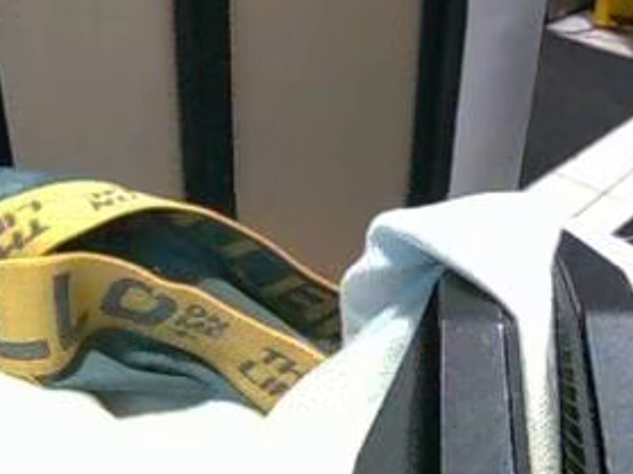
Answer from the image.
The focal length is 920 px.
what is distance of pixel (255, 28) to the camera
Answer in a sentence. The depth is 929 millimeters.
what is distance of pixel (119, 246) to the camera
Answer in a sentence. The depth is 257 millimeters.
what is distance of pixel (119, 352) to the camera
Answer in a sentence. The depth is 243 millimeters.
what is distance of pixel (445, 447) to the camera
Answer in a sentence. The depth is 76 millimeters.
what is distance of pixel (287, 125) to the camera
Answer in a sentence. The depth is 1009 millimeters.
